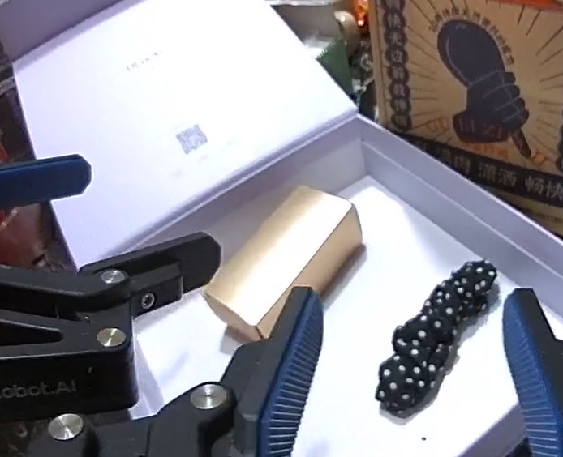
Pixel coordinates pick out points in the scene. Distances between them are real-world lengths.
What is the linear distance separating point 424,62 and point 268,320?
17.4 cm

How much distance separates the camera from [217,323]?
1.062 ft

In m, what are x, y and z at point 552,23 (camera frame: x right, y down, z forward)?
(0.128, -0.100, 0.202)

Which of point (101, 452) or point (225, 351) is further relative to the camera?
point (225, 351)

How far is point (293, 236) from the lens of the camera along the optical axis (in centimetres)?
30.1

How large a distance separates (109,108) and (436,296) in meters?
0.267

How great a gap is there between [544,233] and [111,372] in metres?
0.210

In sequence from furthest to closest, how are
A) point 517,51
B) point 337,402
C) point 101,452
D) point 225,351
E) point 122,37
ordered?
point 122,37, point 225,351, point 337,402, point 517,51, point 101,452

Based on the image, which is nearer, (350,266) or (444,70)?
(444,70)

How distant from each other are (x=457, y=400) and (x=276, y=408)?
0.617 feet

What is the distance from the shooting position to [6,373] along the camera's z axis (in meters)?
0.105

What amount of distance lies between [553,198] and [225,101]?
0.233 m

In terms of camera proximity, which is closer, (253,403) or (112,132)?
(253,403)

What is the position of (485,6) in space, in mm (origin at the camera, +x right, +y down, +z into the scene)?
(102, -115, 223)

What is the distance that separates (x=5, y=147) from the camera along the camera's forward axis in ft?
1.431

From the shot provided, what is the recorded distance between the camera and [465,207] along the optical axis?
0.282 m

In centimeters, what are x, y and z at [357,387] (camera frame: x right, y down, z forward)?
(3.8, 8.8, 26.4)

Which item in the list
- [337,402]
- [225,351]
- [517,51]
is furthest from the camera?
[225,351]

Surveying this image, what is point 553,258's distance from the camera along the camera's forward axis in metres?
0.229

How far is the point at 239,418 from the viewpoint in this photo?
0.080 metres

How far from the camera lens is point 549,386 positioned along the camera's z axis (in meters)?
0.076

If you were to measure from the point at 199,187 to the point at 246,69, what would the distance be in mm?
100

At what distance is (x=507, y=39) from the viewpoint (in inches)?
8.96
